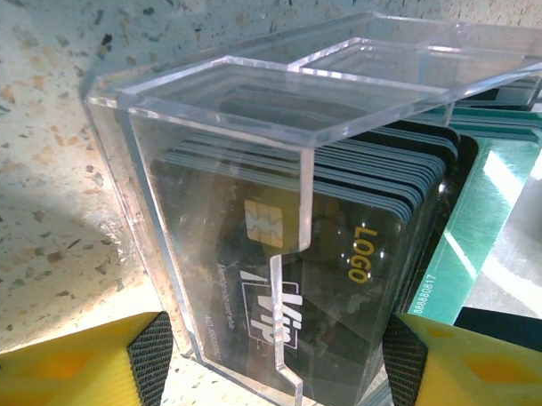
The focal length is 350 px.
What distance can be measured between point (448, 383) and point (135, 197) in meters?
0.08

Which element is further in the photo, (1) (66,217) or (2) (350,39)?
(2) (350,39)

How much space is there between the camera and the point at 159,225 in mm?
90

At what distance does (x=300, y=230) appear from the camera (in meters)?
0.07

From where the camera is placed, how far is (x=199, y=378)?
0.490ft

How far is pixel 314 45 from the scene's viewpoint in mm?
95

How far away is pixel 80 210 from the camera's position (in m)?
0.08

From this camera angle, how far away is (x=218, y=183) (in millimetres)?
68

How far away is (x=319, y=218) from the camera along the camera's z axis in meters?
0.07

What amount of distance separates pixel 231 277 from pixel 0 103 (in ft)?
0.19

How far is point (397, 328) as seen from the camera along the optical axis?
3.25 inches

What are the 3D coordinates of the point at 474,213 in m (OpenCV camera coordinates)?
(0.052, 0.003, 0.087)

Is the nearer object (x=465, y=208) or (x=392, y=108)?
(x=392, y=108)

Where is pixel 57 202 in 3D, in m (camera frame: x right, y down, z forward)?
(-0.047, 0.000, 0.076)

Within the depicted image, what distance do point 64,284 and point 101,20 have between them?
0.204ft

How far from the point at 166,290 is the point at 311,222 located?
6.5cm

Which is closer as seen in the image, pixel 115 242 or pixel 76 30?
pixel 76 30

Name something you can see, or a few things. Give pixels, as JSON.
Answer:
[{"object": "clear tray", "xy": [254, 106]}]
